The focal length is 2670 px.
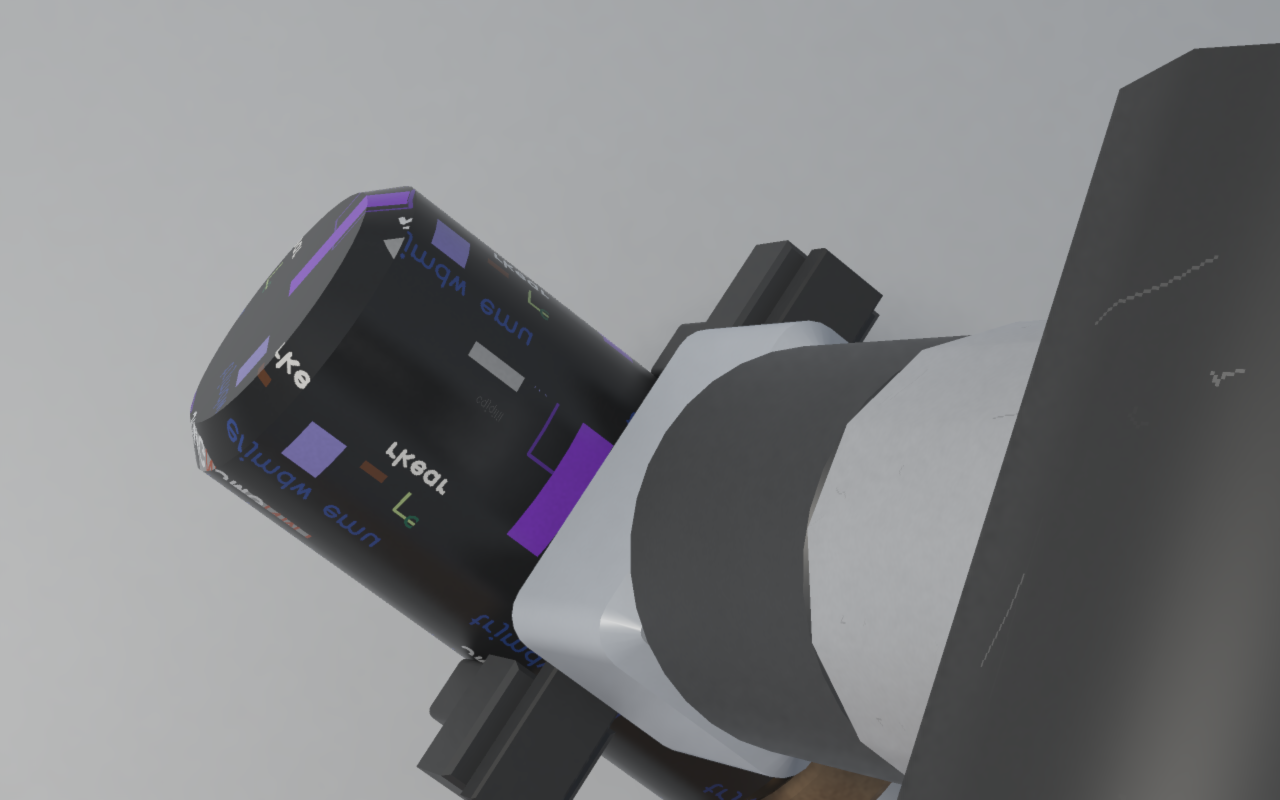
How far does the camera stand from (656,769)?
0.48 metres

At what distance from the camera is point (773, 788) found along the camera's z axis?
0.48 meters

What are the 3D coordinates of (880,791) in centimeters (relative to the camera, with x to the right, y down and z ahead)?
(4.4, 7.1, 48.4)

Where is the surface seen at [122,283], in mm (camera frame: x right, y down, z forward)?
(-123, -28, 633)

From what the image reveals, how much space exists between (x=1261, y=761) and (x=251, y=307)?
28.2cm

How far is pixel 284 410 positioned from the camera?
44.2cm

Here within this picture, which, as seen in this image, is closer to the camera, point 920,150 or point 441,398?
point 441,398

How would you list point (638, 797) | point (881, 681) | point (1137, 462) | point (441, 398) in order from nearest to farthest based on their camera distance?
point (1137, 462), point (881, 681), point (441, 398), point (638, 797)

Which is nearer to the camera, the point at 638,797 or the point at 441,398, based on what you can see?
the point at 441,398

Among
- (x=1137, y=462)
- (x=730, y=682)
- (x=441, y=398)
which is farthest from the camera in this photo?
(x=441, y=398)

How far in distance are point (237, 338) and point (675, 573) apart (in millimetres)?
137

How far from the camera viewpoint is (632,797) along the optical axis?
24.11 inches

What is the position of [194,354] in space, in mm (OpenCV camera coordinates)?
(-105, -11, 630)

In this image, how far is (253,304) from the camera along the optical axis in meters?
0.49

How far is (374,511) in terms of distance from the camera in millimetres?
452

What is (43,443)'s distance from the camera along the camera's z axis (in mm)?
625

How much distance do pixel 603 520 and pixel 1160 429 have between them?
17.1 cm

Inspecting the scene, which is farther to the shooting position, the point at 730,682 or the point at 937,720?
the point at 730,682

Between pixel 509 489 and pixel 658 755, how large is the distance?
0.199ft

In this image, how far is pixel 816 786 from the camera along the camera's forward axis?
48.1 cm

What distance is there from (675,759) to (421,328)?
9.3cm

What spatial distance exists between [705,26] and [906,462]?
1.138ft

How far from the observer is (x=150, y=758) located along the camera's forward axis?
2.008ft
